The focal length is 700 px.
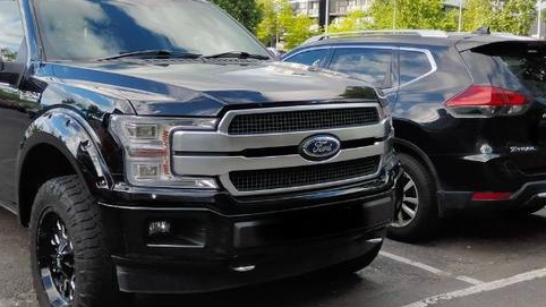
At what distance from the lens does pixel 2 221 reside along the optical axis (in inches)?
250

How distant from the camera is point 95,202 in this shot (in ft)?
11.2

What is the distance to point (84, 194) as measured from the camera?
355 cm

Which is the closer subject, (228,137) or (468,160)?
(228,137)

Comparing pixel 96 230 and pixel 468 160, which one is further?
pixel 468 160

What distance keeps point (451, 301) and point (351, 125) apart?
1.45 meters

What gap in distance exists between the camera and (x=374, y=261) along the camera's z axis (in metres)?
5.32

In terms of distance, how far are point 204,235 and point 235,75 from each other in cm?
101

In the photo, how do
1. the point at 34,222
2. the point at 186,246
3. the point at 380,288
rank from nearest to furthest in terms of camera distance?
the point at 186,246 < the point at 34,222 < the point at 380,288

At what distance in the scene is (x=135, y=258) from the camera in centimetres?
334

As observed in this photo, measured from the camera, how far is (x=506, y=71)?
18.2 ft

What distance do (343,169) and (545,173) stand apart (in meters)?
2.45

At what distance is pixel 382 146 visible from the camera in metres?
4.07

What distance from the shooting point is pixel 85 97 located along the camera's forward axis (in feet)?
11.9

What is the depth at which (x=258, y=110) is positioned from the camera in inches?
134

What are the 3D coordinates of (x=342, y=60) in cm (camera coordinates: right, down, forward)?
(68, -90, 679)

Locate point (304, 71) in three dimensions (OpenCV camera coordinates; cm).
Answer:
(19, -50, 429)

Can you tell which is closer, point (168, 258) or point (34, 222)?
point (168, 258)

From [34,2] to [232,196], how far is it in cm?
225

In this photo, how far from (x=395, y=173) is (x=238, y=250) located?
4.30 ft

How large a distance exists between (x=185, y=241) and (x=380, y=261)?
240cm

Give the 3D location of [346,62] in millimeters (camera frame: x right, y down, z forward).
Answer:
(704, -875, 6739)

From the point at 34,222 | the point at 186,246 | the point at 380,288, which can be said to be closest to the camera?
the point at 186,246
